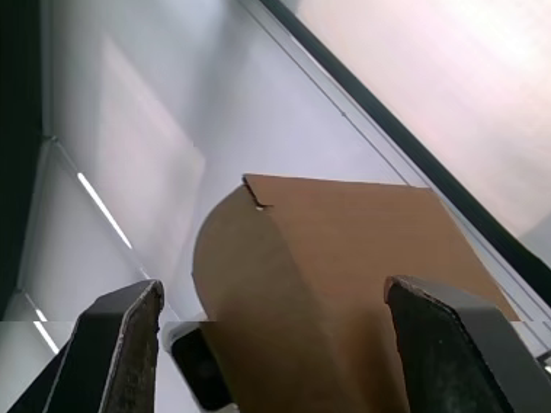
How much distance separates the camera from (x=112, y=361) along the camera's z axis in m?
0.068

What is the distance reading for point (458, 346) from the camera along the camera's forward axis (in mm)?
74

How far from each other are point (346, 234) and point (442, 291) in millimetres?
28

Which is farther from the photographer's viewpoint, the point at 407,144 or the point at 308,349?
the point at 407,144

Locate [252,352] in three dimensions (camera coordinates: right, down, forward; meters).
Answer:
(-0.005, 0.030, 0.114)

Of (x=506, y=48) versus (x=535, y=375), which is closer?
(x=535, y=375)

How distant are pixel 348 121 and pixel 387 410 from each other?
40.23 inches

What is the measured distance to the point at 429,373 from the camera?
0.260ft

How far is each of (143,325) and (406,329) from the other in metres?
0.040

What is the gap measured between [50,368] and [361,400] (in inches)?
1.86

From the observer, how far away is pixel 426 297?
8.4 centimetres

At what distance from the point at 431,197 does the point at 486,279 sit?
1.07 inches

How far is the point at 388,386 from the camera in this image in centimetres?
8.8

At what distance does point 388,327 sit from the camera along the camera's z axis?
0.314ft

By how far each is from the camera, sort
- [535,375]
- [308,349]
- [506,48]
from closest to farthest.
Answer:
1. [535,375]
2. [308,349]
3. [506,48]

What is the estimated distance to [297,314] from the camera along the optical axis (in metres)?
0.105

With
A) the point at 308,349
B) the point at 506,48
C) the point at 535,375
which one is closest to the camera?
the point at 535,375

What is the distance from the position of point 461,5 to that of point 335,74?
9.34 inches

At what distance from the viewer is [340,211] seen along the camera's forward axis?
0.116 meters

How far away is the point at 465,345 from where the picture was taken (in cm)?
7.2

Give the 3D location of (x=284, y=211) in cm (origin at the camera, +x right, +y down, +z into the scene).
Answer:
(0.1, 0.1, 10.9)

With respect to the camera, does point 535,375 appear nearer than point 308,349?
Yes

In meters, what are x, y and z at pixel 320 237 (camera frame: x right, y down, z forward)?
(0.008, 0.006, 0.107)
